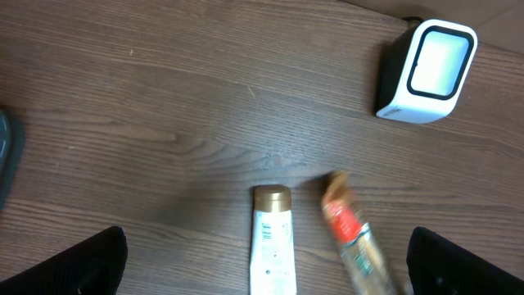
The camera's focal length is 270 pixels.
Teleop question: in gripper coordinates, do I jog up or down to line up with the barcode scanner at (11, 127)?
Down
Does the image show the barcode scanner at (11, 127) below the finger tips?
No
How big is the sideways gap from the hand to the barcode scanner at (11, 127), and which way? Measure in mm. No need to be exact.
Left: 325 millimetres
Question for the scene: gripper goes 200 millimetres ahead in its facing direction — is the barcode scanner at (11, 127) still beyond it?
Yes
